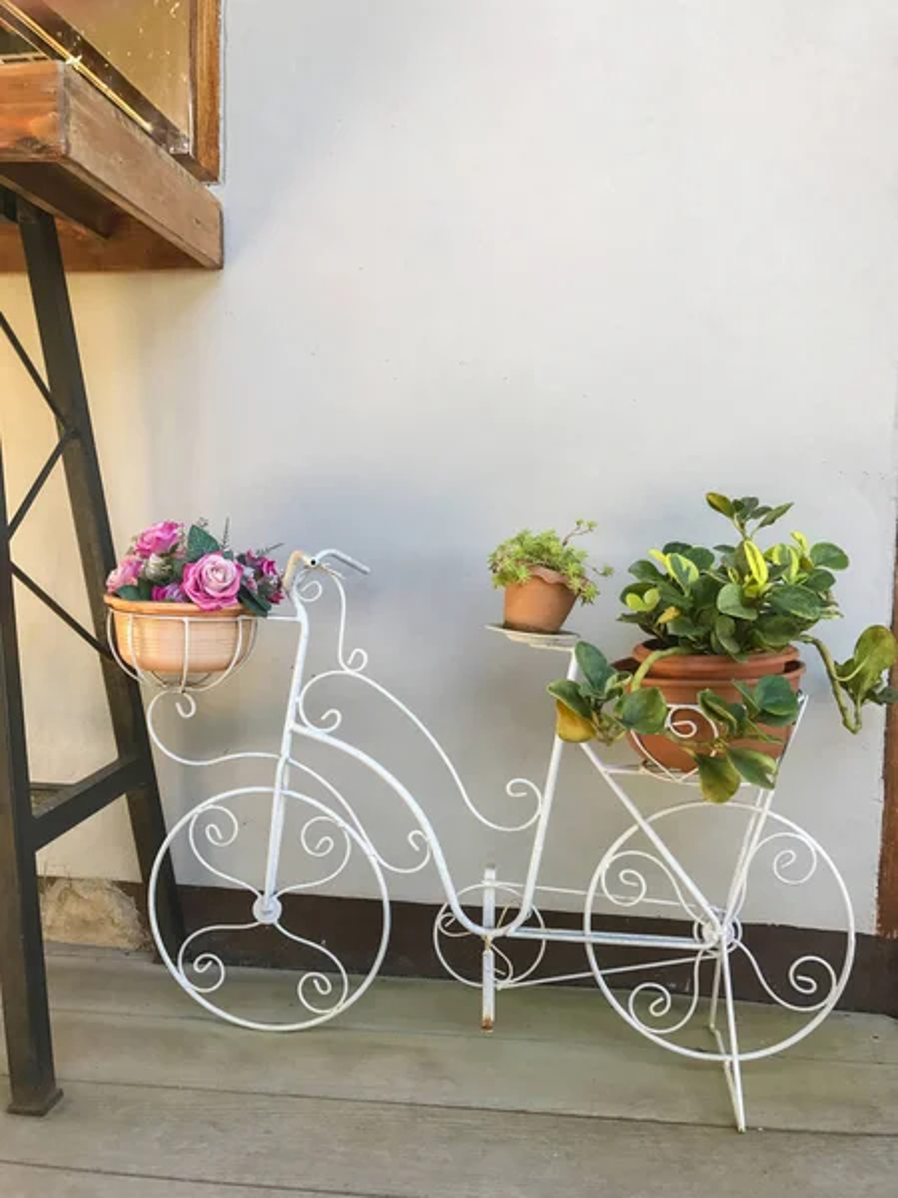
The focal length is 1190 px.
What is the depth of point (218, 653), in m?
1.692
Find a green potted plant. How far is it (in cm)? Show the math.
Location: (543, 578)
Endpoints: (505, 625), (593, 522)
Size in the image = √((593 − 505)² + (625 − 522)²) = 135 px
Real size ≈ 18.8 cm
Distance from the camera = focal length × real size ÷ size in the image = 1190 × 18.8 ÷ 135 = 165.7 cm
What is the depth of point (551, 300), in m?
1.862
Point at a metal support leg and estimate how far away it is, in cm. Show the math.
Location: (96, 536)
Endpoints: (30, 206), (168, 943)
Size in the image = √((168 − 30)² + (943 − 206)²) = 750 px
Real size ≈ 114.1 cm
Distance from the camera = focal length × real size ÷ size in the image = 1190 × 114.1 ÷ 750 = 181.0 cm
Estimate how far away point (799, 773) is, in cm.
185.8
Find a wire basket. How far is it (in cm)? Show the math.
Location: (180, 641)
Endpoints: (110, 635), (254, 645)
Size in the image = √((254 − 110)² + (645 − 635)²) = 144 px
Real size ≈ 20.2 cm
Distance from the camera = focal length × real size ÷ size in the image = 1190 × 20.2 ÷ 144 = 166.9 cm
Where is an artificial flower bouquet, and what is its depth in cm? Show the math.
Location: (188, 601)
Endpoints: (116, 631), (276, 566)
Size in the image = √((276 − 116)² + (631 − 566)²) = 173 px
Real size ≈ 24.3 cm
Distance from the camera = focal length × real size ÷ size in the image = 1190 × 24.3 ÷ 173 = 167.2 cm
